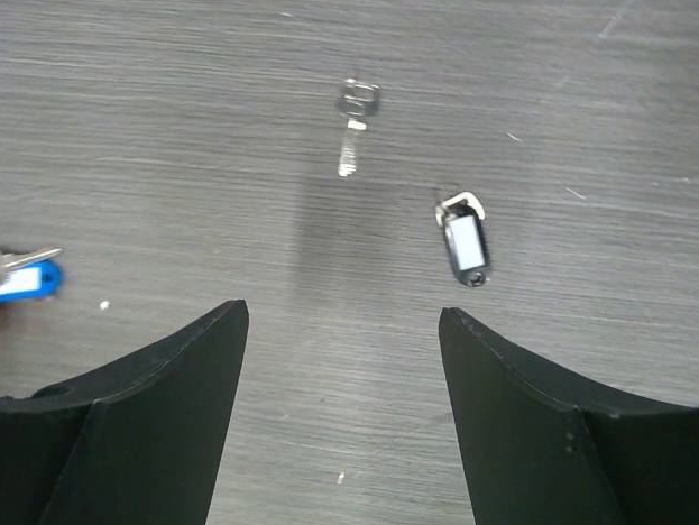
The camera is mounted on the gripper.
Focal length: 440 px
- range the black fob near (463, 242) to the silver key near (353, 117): 3.7 in
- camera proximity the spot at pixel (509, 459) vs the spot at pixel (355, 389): the spot at pixel (509, 459)
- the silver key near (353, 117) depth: 9.7 in
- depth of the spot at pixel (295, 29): 9.5 in
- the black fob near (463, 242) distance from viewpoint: 9.8 in
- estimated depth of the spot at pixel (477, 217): 9.8 in
